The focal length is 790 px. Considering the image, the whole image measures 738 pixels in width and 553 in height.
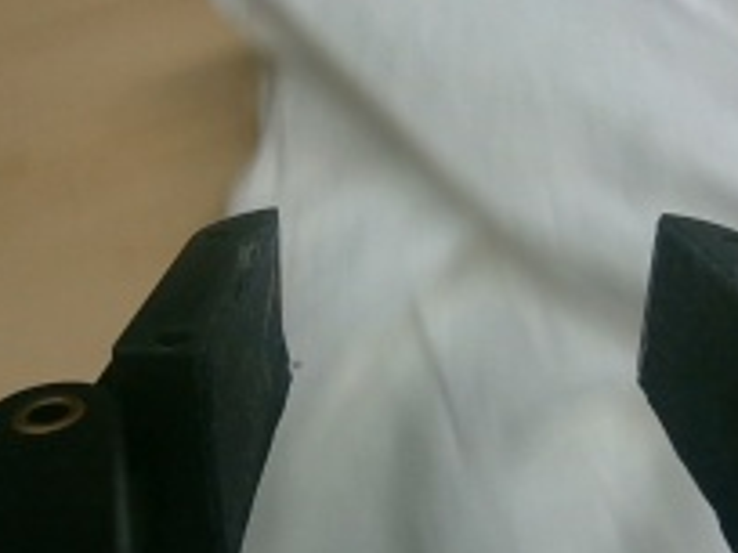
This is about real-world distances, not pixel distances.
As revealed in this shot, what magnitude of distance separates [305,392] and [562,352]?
0.071 m

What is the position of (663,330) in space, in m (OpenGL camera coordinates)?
(0.037, -0.007, -0.097)

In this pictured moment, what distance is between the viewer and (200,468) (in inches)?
3.09

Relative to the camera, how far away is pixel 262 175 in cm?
24.6

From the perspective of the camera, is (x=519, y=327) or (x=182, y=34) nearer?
(x=519, y=327)

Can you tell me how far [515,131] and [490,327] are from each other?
0.236 feet

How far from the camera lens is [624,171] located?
24.9 centimetres

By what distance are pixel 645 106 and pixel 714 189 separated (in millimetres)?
38

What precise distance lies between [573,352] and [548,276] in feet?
0.083

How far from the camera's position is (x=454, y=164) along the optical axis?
0.245 m

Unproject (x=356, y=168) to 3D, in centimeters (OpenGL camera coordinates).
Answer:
(-0.4, 3.5, -24.9)

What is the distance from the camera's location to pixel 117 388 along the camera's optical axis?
0.077m

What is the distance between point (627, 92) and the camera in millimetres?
265

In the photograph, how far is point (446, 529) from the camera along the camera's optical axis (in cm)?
18.8

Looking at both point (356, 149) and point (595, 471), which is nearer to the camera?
point (595, 471)

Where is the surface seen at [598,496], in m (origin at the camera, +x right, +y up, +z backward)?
(0.057, -0.054, -0.193)

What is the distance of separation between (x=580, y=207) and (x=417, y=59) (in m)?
0.076

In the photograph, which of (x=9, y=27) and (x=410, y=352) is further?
(x=9, y=27)

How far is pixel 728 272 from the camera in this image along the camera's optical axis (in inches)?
3.28

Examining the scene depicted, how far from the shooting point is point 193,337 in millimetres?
78
